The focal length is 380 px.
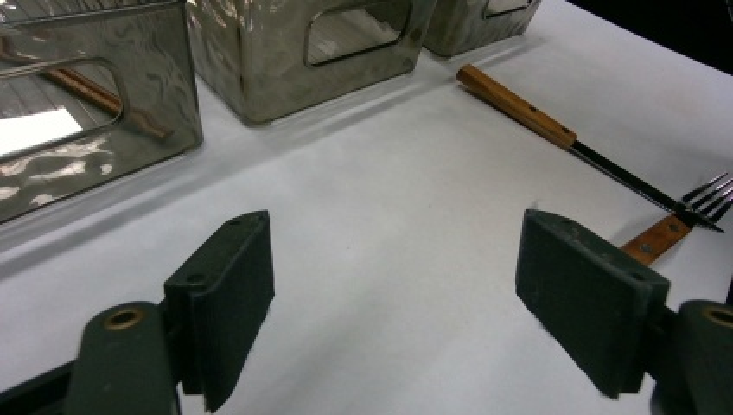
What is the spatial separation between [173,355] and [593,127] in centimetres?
32.8

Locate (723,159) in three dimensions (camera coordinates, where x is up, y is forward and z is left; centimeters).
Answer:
(3.8, 30.2, -29.1)

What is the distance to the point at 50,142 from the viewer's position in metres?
0.142

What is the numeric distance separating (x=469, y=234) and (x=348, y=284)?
0.073m

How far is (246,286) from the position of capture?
79mm

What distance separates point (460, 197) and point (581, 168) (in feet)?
0.347

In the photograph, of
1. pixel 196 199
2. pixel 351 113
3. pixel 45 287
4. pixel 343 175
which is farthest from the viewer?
pixel 351 113

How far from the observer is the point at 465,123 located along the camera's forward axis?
26.3cm

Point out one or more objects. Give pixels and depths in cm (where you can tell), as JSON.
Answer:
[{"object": "knife", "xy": [554, 137], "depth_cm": 26.3}, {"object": "fork", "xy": [683, 222]}]

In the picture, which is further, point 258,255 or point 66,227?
point 66,227

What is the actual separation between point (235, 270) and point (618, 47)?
0.507 meters

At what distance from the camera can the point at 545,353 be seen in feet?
0.526

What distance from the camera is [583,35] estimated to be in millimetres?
424

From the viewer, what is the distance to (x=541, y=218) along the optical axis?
3.57 inches

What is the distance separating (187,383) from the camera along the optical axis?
67 mm

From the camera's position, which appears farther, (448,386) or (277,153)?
(277,153)

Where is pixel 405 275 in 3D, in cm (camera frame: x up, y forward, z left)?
(-3.2, 17.2, -1.9)

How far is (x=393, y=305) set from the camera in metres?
0.162
